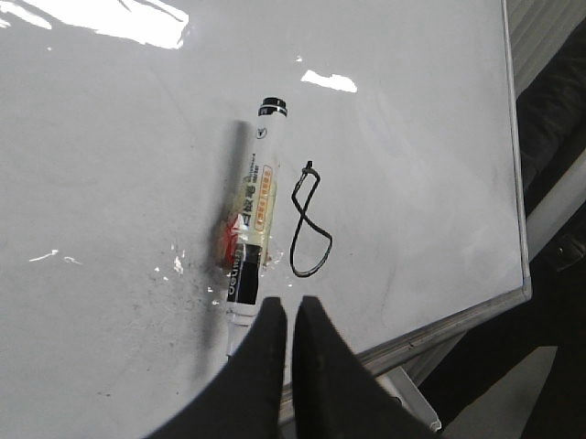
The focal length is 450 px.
What depth does the camera see point (286,90) at (cm)? Answer in JSON.
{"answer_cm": 27.7}
Ranking point (229,66) and point (435,292) by distance from the camera, which comes out farther? Answer in JSON.
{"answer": "point (435,292)"}
What's the camera depth reading for point (319,388) (cm)? Answer in JSON.
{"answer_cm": 7.4}
Could you tell me how far apart point (229,66) and point (246,338) really are (cm)? Answer in JSON.
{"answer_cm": 18.7}
So how far away from us is point (169,403) in this picture (cm)? Answer in JSON.
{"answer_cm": 20.9}
